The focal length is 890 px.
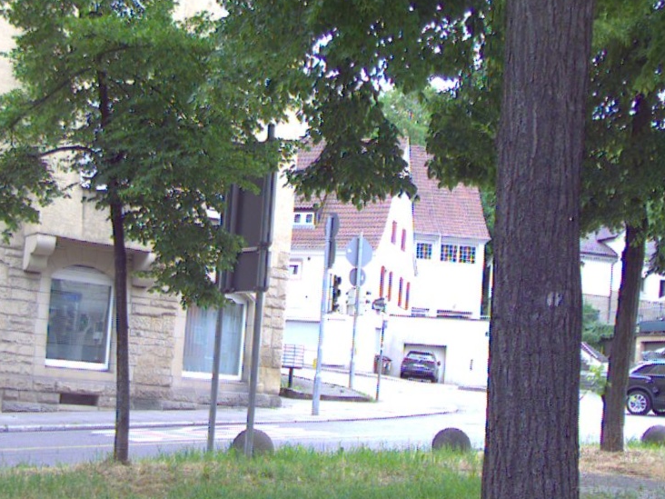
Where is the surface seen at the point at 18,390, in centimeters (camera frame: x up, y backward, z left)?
(-272, -1742, 641)

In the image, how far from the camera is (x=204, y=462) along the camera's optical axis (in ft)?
26.3

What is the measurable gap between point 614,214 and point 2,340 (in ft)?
38.2

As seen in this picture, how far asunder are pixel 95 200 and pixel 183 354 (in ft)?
41.5

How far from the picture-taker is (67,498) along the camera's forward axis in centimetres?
593

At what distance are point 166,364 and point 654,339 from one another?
4450 centimetres

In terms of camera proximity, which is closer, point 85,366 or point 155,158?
point 155,158

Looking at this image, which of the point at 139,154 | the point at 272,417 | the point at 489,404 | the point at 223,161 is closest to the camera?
the point at 489,404

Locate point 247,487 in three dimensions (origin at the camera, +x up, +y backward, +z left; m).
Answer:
(-1.71, -6.57, 0.63)

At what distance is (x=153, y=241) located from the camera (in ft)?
25.8

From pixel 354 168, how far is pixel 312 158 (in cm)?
45

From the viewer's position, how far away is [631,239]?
12800mm

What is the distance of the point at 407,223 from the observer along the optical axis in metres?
55.2

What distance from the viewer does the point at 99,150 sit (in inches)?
315

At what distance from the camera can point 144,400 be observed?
19213 millimetres

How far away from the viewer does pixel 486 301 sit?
13.9ft

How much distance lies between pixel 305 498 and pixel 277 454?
3409mm

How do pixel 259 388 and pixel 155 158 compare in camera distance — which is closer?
pixel 155 158

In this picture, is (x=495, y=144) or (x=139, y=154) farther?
(x=139, y=154)

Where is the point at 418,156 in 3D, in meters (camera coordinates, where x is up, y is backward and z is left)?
(0.59, -6.35, -0.55)

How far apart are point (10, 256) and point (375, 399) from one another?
32.8 feet

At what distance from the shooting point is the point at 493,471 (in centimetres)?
408

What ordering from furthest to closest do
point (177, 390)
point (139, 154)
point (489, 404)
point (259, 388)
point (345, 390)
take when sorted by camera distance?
point (345, 390) > point (259, 388) > point (177, 390) > point (139, 154) > point (489, 404)
